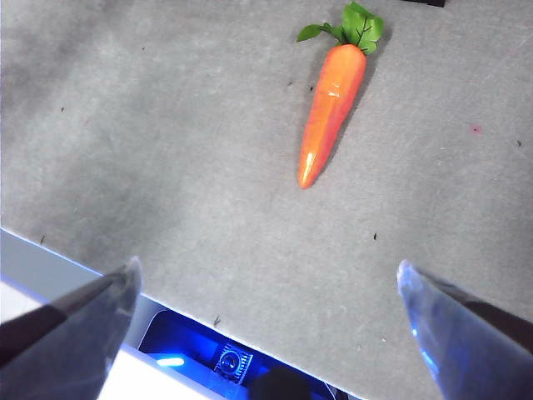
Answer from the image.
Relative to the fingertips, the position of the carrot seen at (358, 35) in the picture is higher.
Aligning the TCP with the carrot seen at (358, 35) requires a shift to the right.
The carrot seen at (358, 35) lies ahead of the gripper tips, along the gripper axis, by 279 millimetres.
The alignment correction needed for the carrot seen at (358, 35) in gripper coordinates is 83 millimetres to the right and 88 millimetres up.
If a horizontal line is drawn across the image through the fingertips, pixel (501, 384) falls below it.
